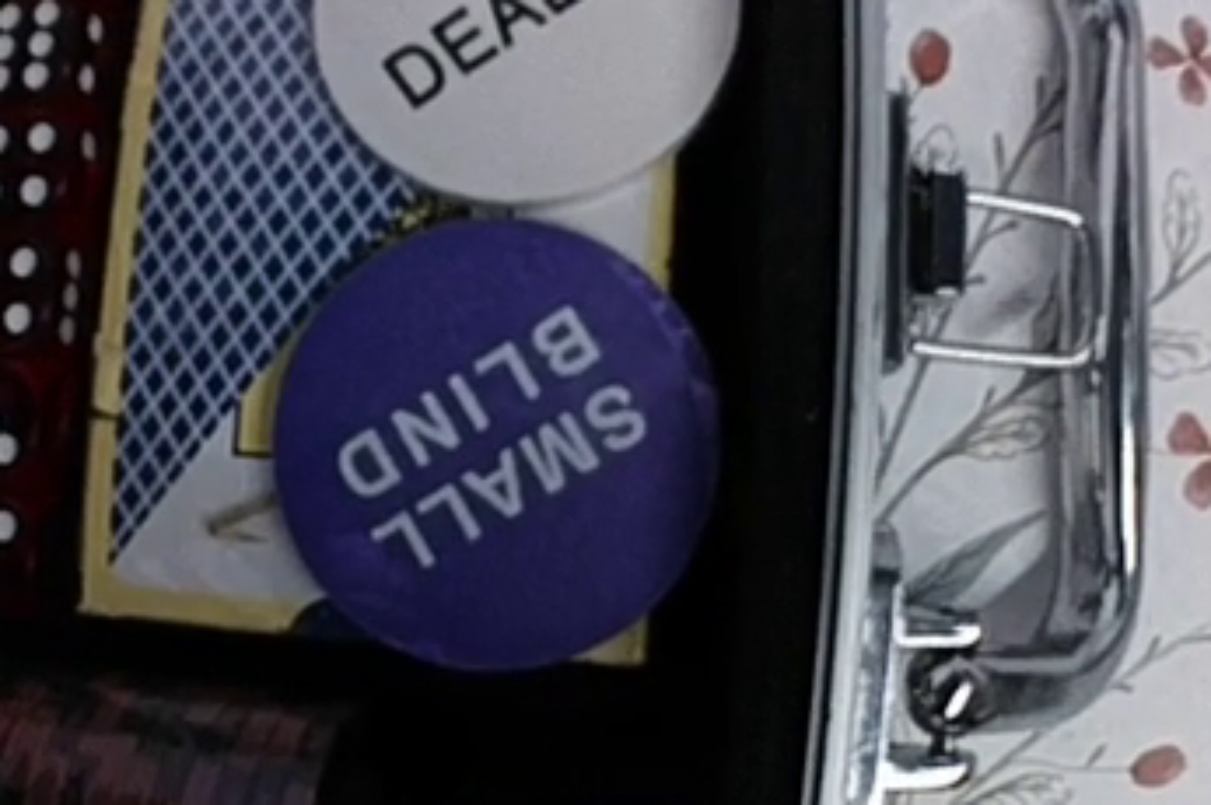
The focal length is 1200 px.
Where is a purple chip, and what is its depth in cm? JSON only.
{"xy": [495, 425], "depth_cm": 12.0}
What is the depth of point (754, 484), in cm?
11.5
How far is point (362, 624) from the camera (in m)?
0.12
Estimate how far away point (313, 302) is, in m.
0.12
